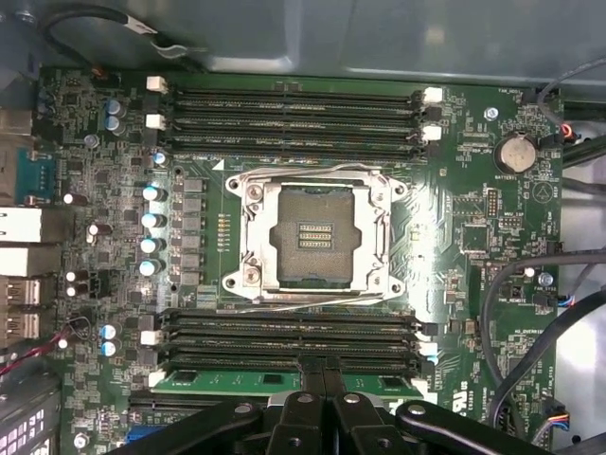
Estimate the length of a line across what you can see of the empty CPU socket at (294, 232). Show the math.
Real span ≈ 8.4 cm
Edge pixels: (241, 231), (389, 235)
Span in the image = sqrt((389 - 241)^2 + (235 - 231)^2) = 148 px
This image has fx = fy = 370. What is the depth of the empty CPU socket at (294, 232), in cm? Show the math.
Distance = focal length * real span / span in the image = 370 * 8.4 / 148 = 21.0 cm
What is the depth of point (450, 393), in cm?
21.6
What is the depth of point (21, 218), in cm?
18.4
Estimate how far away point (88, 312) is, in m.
0.21
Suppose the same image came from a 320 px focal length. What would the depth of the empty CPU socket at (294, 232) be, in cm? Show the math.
Distance = focal length * real span / span in the image = 320 * 8.4 / 148 = 18.2 cm
